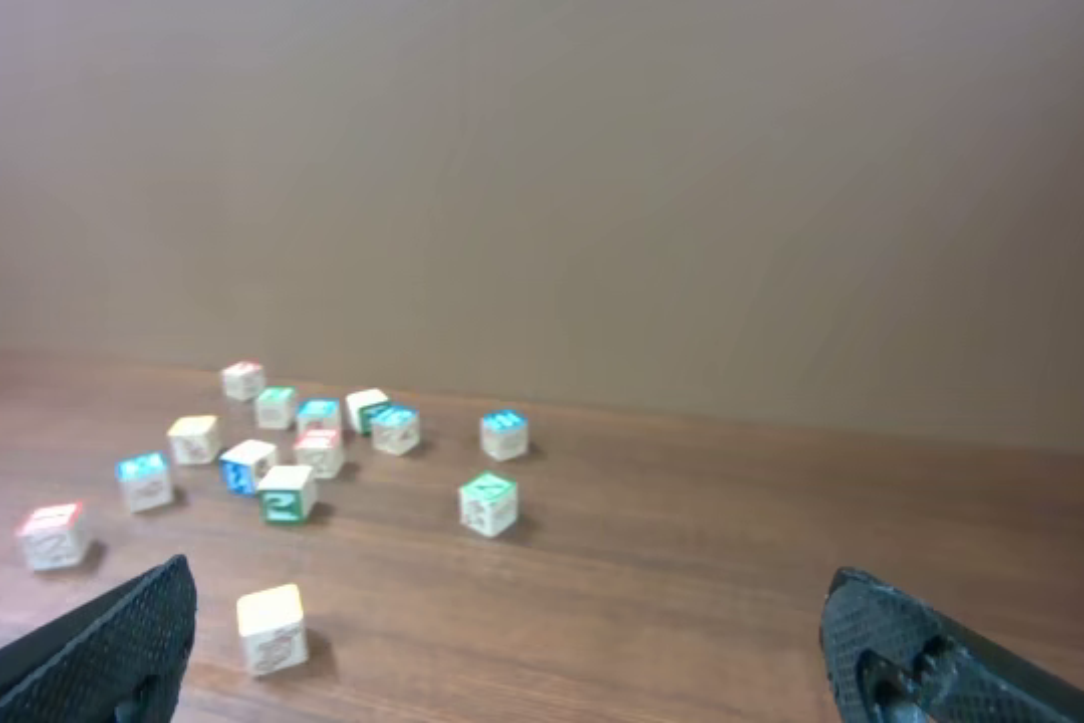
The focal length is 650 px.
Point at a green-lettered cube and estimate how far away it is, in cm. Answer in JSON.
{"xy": [286, 491], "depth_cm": 45.6}
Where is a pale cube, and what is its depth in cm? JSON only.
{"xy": [267, 611], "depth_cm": 33.7}
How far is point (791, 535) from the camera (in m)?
0.44
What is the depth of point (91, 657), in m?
0.07
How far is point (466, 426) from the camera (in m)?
0.60
